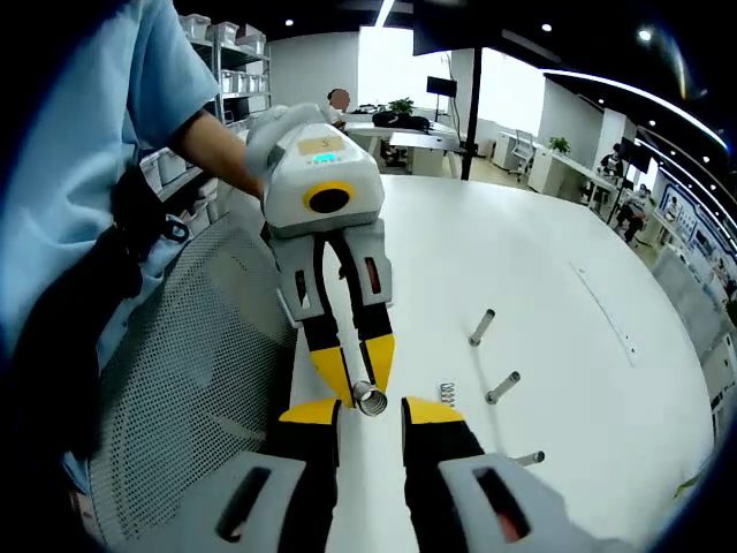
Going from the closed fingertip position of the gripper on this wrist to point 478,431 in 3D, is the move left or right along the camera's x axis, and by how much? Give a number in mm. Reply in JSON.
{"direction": "right", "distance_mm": 108}

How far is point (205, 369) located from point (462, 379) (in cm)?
27.3

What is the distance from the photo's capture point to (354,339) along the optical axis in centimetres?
29.1

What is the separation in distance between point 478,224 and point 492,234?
46 millimetres

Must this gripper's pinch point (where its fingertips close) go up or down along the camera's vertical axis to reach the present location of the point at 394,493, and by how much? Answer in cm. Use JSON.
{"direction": "down", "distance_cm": 13.0}

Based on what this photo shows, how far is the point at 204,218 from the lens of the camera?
4.675 ft

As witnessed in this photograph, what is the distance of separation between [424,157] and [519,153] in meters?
2.135

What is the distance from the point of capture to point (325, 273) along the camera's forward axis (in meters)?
0.374

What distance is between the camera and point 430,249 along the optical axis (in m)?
0.434

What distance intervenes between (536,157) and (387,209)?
3.824 meters

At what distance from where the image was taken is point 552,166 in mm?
2518

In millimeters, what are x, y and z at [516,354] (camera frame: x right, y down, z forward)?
(191, 91, 274)

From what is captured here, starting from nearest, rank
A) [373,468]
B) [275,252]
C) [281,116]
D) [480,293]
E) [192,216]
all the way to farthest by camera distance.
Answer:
[281,116]
[275,252]
[373,468]
[480,293]
[192,216]

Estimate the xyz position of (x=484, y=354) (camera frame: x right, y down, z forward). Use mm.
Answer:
(141, 87, 277)

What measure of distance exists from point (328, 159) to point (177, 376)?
0.210 m

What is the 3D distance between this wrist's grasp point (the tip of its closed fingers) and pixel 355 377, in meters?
0.136

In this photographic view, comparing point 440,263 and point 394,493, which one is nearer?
point 394,493

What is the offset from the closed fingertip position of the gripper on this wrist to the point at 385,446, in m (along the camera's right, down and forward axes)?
(0.008, 0.095, 0.074)

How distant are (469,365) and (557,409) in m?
0.143

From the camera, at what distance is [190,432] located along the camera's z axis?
0.137 meters

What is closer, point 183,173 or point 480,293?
point 480,293

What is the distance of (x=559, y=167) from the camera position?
2.506 meters

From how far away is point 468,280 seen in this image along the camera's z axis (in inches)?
14.79

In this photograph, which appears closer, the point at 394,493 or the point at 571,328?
the point at 394,493

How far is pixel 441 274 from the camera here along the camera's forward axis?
0.382 meters

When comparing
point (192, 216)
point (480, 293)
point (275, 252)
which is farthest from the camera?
point (192, 216)

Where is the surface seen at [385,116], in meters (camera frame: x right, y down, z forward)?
(0.110, -1.502, 1.786)
